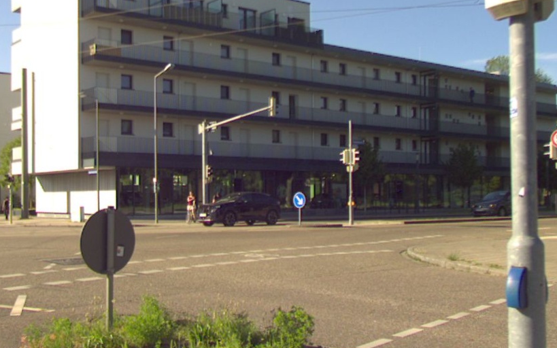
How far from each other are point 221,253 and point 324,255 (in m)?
2.26

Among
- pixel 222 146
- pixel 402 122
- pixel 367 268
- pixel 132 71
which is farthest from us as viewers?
pixel 402 122

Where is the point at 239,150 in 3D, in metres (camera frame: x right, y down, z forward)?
(-2.86, -1.63, 49.25)

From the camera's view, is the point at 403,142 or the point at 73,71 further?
the point at 403,142

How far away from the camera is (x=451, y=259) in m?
13.9

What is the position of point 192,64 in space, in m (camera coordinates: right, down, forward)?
(-6.00, -7.40, 46.86)

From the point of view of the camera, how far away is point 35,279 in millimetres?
10271

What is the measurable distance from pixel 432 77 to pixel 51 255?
5569cm

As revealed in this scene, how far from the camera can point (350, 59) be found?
189 ft

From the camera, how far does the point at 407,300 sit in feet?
29.3

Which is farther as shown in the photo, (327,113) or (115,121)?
(327,113)

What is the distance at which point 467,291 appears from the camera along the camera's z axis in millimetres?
9819

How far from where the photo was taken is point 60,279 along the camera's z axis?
10380mm

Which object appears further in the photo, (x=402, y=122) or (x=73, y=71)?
(x=402, y=122)

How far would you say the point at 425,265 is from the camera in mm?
13672

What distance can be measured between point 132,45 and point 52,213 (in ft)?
44.3

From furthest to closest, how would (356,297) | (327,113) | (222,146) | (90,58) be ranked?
(327,113)
(222,146)
(90,58)
(356,297)

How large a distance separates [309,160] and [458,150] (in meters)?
21.7

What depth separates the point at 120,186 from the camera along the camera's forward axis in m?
40.6

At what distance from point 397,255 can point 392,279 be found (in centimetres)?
525

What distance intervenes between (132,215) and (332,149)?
798 inches

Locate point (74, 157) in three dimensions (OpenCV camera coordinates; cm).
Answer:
(-1268, -104, 4102)

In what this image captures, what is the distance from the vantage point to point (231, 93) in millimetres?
49206
